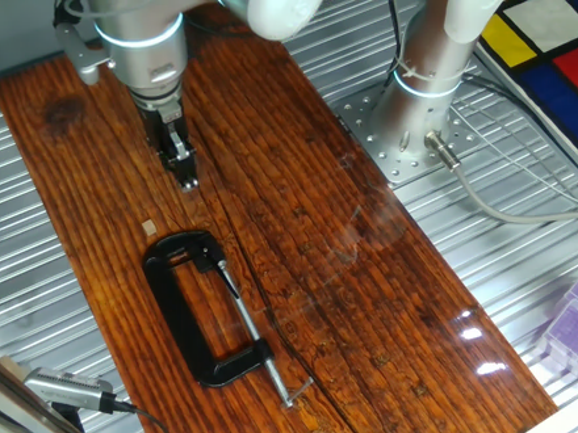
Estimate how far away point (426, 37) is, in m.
0.982
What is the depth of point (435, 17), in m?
0.942
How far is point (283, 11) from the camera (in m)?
0.626
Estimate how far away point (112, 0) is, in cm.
63.0
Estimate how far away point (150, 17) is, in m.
0.658
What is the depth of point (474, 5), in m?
0.896
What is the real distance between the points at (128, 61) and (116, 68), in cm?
3.1
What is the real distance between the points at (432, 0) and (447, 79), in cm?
16.5
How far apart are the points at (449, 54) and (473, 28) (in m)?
0.056
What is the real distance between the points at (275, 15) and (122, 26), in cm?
17.0
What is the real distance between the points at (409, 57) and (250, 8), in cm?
49.0
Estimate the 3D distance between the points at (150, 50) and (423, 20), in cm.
48.8
